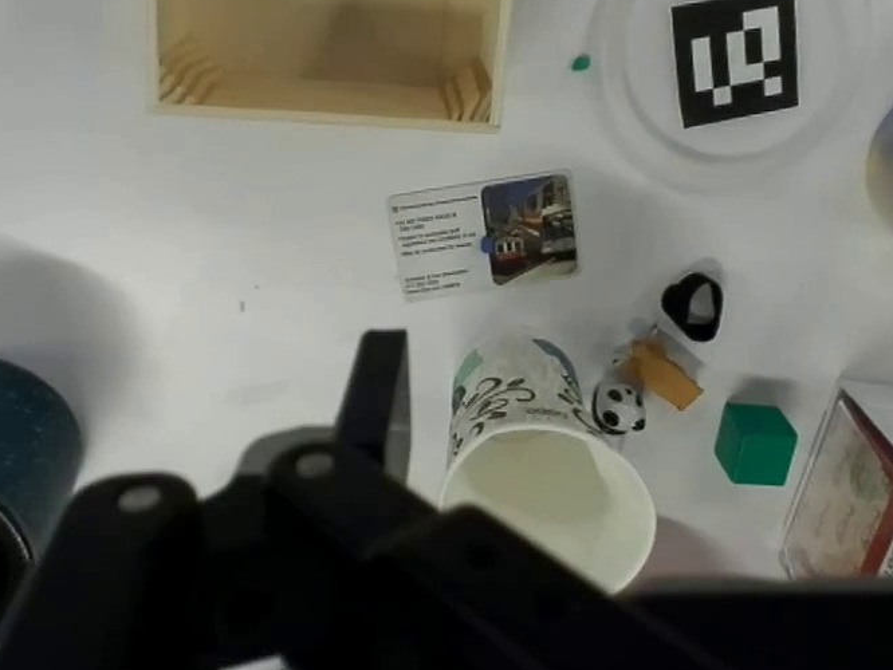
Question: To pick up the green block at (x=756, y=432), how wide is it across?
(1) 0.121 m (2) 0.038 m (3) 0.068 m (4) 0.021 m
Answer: (2) 0.038 m

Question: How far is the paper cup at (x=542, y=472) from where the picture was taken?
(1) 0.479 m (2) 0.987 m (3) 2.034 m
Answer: (1) 0.479 m

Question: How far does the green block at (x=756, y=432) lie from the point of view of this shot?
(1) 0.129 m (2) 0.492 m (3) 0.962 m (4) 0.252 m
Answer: (2) 0.492 m

